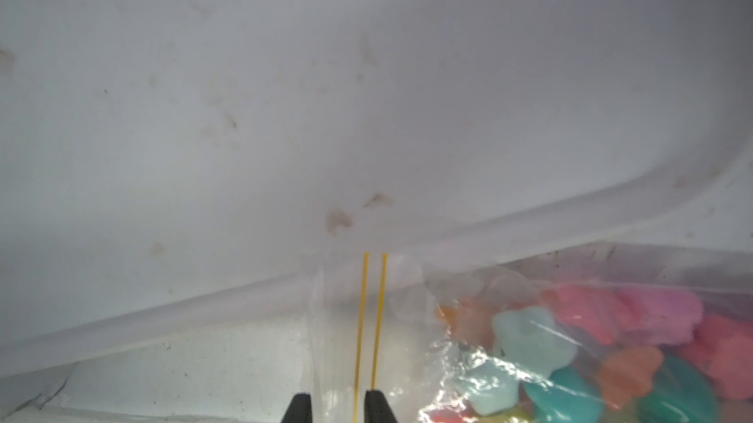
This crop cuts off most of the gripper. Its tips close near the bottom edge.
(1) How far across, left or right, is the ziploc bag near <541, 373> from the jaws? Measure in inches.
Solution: right: 2.9 in
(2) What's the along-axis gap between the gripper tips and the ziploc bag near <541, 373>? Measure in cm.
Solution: about 1.3 cm
